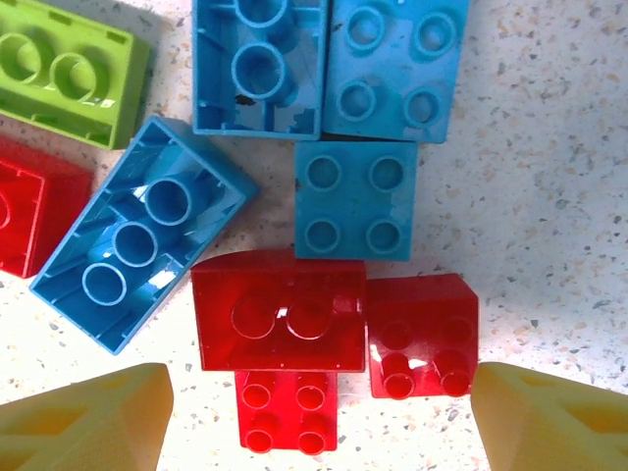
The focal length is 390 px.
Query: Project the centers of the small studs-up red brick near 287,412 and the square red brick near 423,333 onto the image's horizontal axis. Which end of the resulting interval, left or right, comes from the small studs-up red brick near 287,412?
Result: left
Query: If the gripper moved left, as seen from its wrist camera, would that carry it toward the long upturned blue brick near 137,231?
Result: yes
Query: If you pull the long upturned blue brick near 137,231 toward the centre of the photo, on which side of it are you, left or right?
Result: right
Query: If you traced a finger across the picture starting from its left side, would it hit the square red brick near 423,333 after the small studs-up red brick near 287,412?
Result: yes
